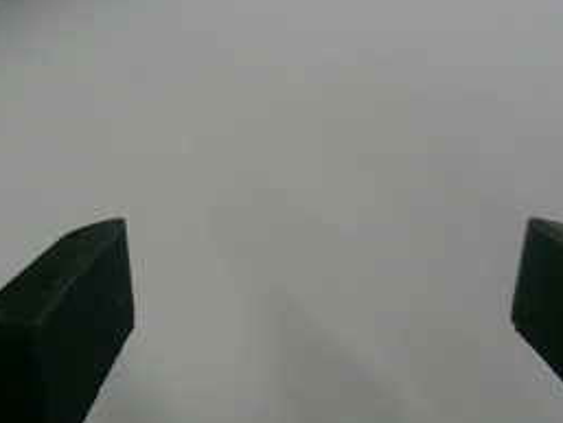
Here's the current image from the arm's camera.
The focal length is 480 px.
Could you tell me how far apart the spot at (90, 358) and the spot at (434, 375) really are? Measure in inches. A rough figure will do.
Roughly 5 inches.
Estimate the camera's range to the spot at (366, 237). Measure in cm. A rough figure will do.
It's 20 centimeters away.
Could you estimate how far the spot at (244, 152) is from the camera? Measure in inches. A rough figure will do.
Looks like 9 inches.
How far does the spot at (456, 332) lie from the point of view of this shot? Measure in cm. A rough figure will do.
Roughly 18 centimeters from the viewpoint.
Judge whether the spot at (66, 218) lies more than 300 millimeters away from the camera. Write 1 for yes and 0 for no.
0
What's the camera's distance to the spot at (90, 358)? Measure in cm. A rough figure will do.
Maybe 8 centimeters.
